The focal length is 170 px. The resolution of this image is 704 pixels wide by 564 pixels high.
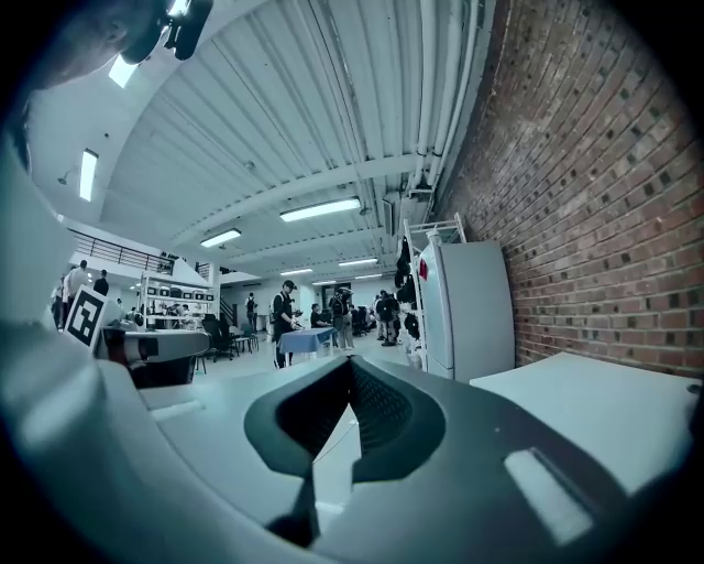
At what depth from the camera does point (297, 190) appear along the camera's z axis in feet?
6.722

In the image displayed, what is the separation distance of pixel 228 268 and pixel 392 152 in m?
4.950

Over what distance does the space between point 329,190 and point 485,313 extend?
8.078ft

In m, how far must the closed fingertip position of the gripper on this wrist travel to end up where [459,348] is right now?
1.132

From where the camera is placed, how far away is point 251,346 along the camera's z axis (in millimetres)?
4334

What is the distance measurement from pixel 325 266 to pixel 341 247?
0.810 meters

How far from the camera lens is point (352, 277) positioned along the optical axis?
4.889 meters

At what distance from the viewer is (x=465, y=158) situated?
47.80 inches

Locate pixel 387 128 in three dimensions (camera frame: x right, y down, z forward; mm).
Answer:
(379, -1583, 1433)

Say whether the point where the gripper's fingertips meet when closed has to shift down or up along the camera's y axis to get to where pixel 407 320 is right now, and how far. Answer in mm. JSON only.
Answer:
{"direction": "down", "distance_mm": 532}

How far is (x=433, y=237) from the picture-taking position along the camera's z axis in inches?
44.98

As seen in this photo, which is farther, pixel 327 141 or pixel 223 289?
pixel 223 289

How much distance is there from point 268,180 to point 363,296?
4.022 metres

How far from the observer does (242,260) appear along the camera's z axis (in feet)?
13.800

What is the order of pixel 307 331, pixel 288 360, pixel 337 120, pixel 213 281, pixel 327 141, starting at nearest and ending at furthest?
1. pixel 337 120
2. pixel 327 141
3. pixel 288 360
4. pixel 307 331
5. pixel 213 281

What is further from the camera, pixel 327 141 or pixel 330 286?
pixel 330 286

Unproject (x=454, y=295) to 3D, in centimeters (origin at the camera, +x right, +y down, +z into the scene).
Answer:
(65.9, 13.2, 97.2)

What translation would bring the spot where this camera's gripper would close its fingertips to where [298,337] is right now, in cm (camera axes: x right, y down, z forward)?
(-77.7, 85.3, 216.6)

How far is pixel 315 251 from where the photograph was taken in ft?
14.210

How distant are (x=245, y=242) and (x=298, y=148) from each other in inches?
116.19

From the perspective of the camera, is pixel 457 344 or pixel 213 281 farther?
pixel 213 281

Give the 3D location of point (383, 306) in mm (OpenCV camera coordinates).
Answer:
(877, 900, 4657)

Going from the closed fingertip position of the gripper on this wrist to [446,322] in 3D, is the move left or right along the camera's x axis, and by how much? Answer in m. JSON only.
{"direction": "right", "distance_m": 0.597}

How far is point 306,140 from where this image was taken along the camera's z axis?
152.5 cm

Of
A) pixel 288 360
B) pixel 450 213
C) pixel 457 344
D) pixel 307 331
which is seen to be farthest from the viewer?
pixel 307 331

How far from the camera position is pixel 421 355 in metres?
1.445

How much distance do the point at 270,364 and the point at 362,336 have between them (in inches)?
129.63
